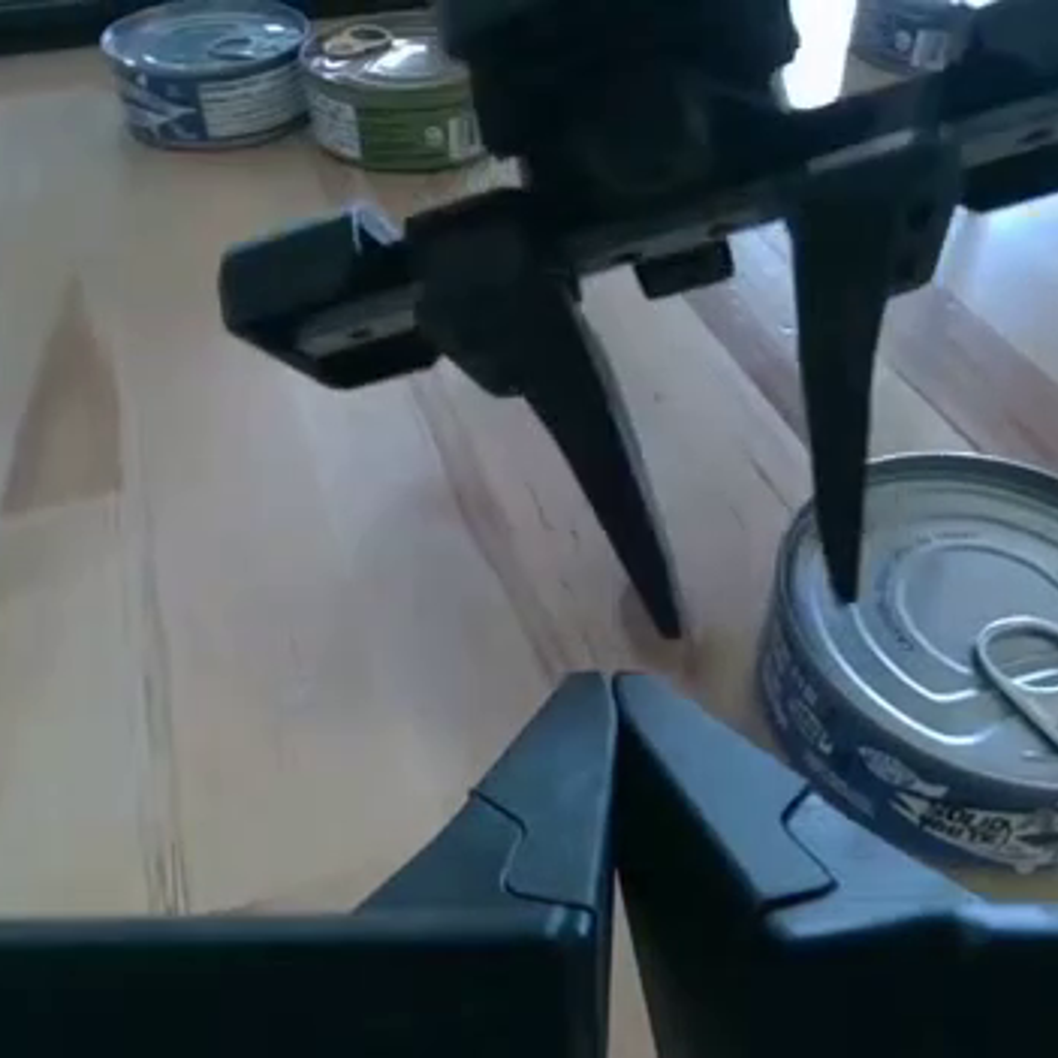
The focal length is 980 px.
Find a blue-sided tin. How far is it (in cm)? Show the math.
Location: (203, 55)
Endpoints: (114, 78), (298, 69)
Span in pixels = sqrt((298 - 114)**2 + (78 - 69)**2) = 184 px
Actual span ~ 7.4 cm
Distance from the camera = focal length * actual span / span in pixels = 980 * 7.4 / 184 = 39.4 cm
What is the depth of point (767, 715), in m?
0.210
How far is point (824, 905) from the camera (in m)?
0.059
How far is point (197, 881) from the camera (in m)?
0.184
